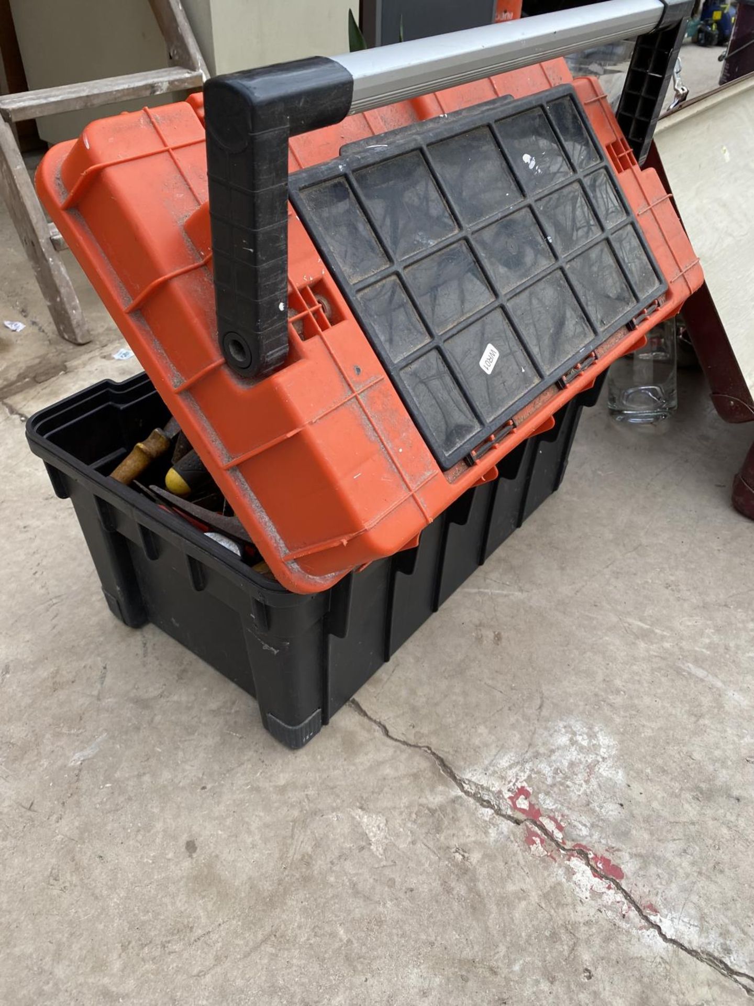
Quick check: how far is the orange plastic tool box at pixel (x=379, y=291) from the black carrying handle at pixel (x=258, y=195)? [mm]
154 millimeters
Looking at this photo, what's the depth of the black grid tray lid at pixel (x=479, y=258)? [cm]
70.9 centimeters
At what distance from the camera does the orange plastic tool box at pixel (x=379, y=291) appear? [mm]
648 millimeters
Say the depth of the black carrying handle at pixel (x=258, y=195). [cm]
51.1 centimeters
